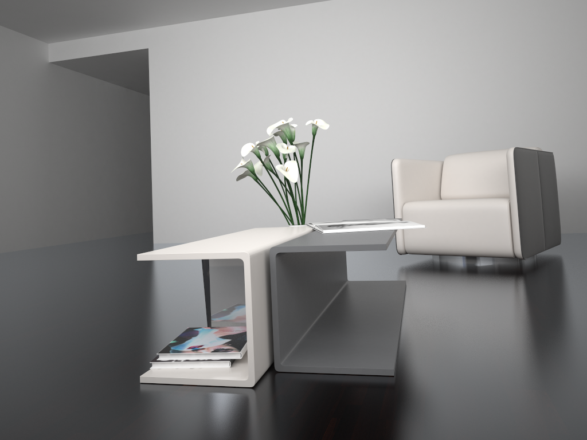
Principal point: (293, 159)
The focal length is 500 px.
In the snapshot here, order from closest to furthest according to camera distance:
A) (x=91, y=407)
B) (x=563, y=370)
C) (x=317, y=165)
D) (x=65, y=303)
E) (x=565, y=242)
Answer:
(x=91, y=407), (x=563, y=370), (x=65, y=303), (x=565, y=242), (x=317, y=165)

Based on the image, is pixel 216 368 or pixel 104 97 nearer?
pixel 216 368

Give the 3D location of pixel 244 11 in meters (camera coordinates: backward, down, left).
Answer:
(-5.52, -1.62, 0.54)

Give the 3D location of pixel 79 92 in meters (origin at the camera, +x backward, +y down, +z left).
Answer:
(-6.79, -0.90, 2.87)

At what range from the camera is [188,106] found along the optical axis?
18.7 feet

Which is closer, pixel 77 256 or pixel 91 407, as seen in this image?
pixel 91 407

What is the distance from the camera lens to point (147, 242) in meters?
6.01

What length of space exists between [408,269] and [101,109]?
5.67 meters

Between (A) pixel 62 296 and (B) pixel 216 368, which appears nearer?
(B) pixel 216 368

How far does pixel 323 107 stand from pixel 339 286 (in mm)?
3236

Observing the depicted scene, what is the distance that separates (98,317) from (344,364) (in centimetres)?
119

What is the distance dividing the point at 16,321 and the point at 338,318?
4.25 ft

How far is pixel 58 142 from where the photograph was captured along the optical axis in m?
6.34

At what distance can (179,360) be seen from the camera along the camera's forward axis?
1303 millimetres

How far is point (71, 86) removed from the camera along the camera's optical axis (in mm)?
6635

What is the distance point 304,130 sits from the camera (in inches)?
209

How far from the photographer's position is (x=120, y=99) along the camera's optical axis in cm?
768

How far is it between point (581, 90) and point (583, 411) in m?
4.34

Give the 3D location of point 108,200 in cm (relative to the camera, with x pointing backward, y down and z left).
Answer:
(-722, 59, 265)

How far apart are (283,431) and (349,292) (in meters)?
1.27

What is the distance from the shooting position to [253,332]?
46.8 inches

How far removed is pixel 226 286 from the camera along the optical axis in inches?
63.1

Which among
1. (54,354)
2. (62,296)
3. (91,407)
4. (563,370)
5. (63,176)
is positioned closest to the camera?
(91,407)
